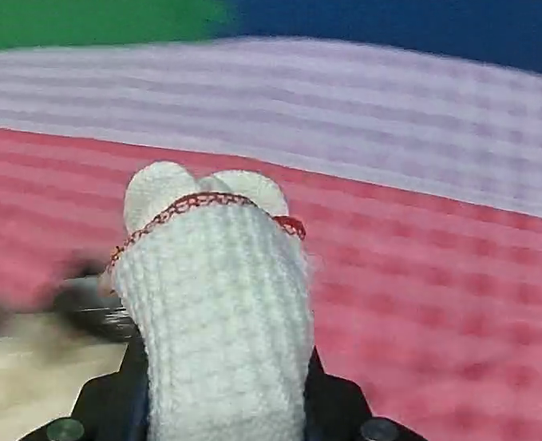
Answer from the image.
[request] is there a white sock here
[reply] Yes.
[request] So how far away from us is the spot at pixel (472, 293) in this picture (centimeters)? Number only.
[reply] 25.3
